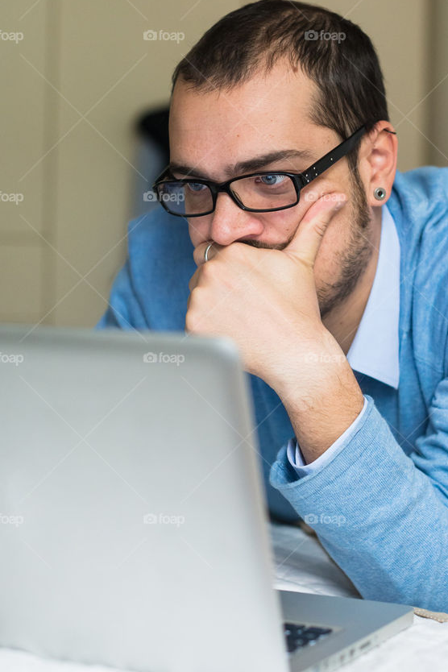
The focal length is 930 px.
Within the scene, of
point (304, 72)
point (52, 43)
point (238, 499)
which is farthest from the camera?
point (52, 43)

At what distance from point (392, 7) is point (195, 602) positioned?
2.22 meters

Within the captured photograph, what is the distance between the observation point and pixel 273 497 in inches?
49.5

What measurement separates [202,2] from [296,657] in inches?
86.3

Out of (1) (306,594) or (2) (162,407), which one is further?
(1) (306,594)

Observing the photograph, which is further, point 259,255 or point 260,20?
point 260,20

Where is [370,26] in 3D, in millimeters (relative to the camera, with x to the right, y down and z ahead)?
(387, -819, 2432)

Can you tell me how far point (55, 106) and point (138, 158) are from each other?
266mm

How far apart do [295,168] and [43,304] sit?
5.33 ft

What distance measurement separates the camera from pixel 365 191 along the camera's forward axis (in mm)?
1122

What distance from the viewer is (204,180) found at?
3.41 ft

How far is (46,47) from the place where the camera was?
252cm

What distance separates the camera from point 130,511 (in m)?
0.53

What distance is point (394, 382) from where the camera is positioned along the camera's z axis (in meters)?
1.10

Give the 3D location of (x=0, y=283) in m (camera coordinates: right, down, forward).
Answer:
(-0.60, -0.14, 2.54)

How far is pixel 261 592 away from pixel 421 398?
2.19 feet

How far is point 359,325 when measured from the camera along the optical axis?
1116mm

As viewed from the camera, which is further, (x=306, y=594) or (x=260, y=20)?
(x=260, y=20)

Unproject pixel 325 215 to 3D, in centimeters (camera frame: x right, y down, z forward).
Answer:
(11, -13, 102)

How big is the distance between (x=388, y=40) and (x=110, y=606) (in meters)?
2.17

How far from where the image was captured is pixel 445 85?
234cm

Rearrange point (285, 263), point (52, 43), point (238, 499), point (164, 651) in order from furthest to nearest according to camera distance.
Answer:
point (52, 43) > point (285, 263) > point (164, 651) > point (238, 499)

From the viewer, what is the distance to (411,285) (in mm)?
1110
